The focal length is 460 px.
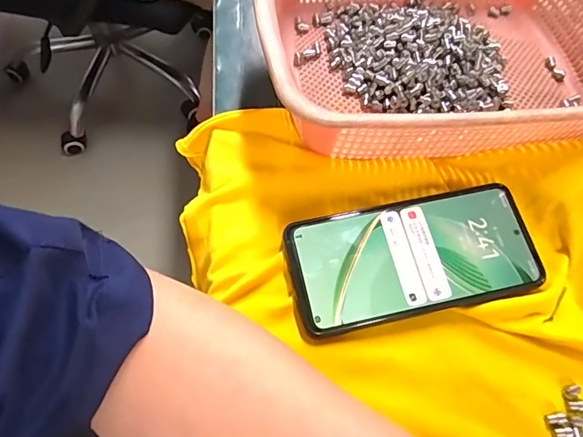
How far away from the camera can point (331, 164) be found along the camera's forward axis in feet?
1.096

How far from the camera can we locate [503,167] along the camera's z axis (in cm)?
33.4

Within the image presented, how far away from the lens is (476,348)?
0.289m

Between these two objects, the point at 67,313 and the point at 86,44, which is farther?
the point at 86,44

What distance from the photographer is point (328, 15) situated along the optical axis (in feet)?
1.348

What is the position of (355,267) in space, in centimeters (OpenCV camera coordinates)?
(4.2, 3.2, 29.5)

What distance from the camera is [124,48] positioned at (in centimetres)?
129.0

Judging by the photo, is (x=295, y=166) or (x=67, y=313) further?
(x=295, y=166)

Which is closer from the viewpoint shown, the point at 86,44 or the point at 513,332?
the point at 513,332

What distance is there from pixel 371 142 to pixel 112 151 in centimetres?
110.4

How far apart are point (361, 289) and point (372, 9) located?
271mm

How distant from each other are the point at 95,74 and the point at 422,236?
1203 mm

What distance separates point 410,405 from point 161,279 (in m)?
0.162

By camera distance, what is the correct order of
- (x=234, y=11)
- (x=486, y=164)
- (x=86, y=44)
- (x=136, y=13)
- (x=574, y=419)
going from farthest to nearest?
(x=86, y=44)
(x=136, y=13)
(x=234, y=11)
(x=486, y=164)
(x=574, y=419)

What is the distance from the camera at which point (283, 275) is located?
0.988ft

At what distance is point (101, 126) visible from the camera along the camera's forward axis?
1.271 m

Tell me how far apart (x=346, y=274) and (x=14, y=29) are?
127.8cm

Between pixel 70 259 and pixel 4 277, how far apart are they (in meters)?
0.025

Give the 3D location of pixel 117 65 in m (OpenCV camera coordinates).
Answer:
(-0.493, -0.433, 1.291)

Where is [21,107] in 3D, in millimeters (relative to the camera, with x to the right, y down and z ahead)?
(-796, -326, 1344)

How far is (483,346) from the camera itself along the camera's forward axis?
29.0cm

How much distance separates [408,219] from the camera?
12.20 inches

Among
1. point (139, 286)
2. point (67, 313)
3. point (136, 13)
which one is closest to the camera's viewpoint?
point (67, 313)
